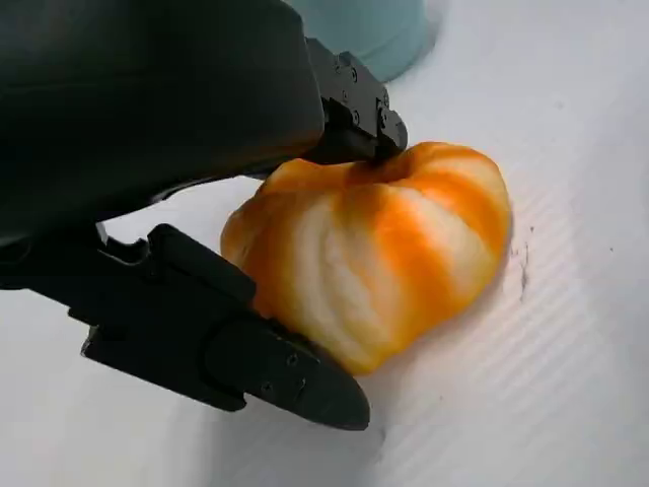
Operator: how far apart the bread located at <380, 255> and the spot at pixel <155, 453>
(Unit: cm)
Robot: 13 cm
Operator: Could you work out the distance between the spot at pixel <464, 168> and the spot at pixel <462, 258> in cm?
Robot: 3 cm
Operator: how far past the spot at pixel <260, 342> is the bread located at <380, 255>, depth-wise
(Unit: cm)
Robot: 2 cm
Operator: Judging from the image, how far is the spot at pixel <462, 286> from the spot at pixel <392, 388> in cm?
Robot: 4 cm
Operator: Please tell me the depth of the spot at pixel <392, 388> as seen from the camera. (Unit: cm)
Robot: 13 cm
Operator: Pick the farther one: the spot at pixel <155, 453> or the spot at pixel <464, 168>.
Robot: the spot at pixel <155, 453>
Operator: For this image, determine the depth of the spot at pixel <462, 258>. (Unit: cm)
Robot: 12 cm
Operator: For the log: distance between the spot at pixel <321, 231> and the spot at pixel <260, 342> in cm?
Robot: 4 cm
